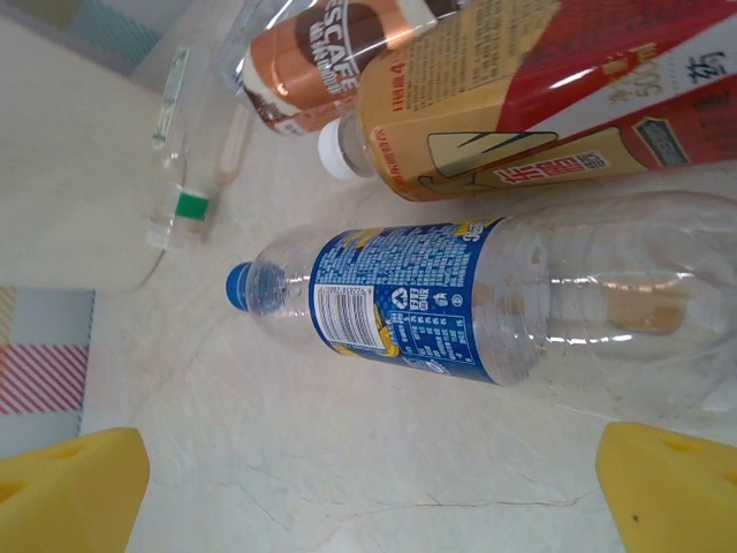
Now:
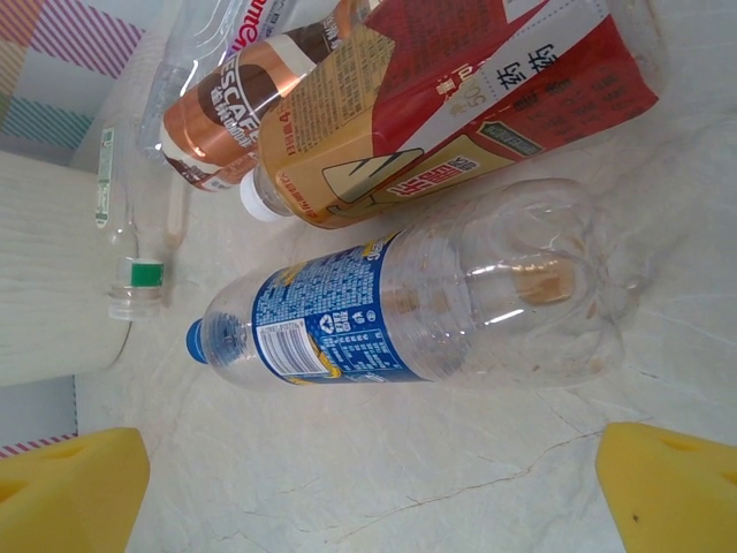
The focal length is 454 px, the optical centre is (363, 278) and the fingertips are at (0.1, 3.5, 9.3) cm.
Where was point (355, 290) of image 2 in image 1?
[443, 269]
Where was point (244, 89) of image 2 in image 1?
[349, 30]
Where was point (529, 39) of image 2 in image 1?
out of view
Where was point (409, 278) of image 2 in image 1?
[514, 269]
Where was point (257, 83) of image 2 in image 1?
[364, 26]
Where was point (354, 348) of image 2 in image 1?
[425, 330]
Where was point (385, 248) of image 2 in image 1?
[486, 231]
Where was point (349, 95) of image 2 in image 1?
[486, 56]
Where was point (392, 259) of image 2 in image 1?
[496, 245]
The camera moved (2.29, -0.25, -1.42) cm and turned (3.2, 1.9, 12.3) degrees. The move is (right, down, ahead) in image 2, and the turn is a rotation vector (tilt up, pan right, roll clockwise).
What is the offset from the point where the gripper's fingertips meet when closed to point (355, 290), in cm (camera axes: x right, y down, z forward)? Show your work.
Same point in image 1: (443, 269)
Lens distortion: small
Without the rotation = (443, 269) rotated by (-3.2, -1.9, -12.3) degrees = (427, 279)
Disparity in x = 427 - 355 = 72 px
Pixels from centre = 427 - 363 = 64 px
Depth = (focal length * move right - pixels from centre * move ahead) / disparity = (454 * 2.29 - 64 * (-1.42)) / 72 = (1039.66 - (-90.88)) / 72 = 1130.54 / 72 = 15.7 cm
Right of the camera = (x - centre x) * depth / focal length = (355 - 363) * 15.7 / 454 = -0.3 cm
Down from the camera = (y - centre y) * depth / focal length = (290 - 278) * 15.7 / 454 = 0.4 cm
From the fingertips = (right, down, depth) - fingertips = (-0.3, 0.4, 15.7) - (0.1, 3.5, 9.3) = (-0.4, -3.1, 6.4) cm
Between the fingers? no
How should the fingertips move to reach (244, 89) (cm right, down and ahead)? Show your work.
Same point in image 1: (349, 30)
Lens distortion: small
Without the rotation = (349, 30) rotated by (-3.2, -1.9, -12.3) degrees = (286, 71)
Disparity in x = 286 - 244 = 42 px
Pixels from centre = 286 - 363 = -77 px
Depth = (focal length * move right - pixels from centre * move ahead) / disparity = (454 * 2.29 - (-77) * (-1.42)) / 42 = (1039.66 - 109.34) / 42 = 930.32 / 42 = 22.2 cm
Right of the camera = (x - centre x) * depth / focal length = (244 - 363) * 22.2 / 454 = -5.8 cm
Down from the camera = (y - centre y) * depth / focal length = (89 - 278) * 22.2 / 454 = -9.2 cm
From the fingertips = (right, down, depth) - fingertips = (-5.8, -9.2, 22.2) - (0.1, 3.5, 9.3) = (-5.9, -12.7, 12.9) cm
Between the fingers? no
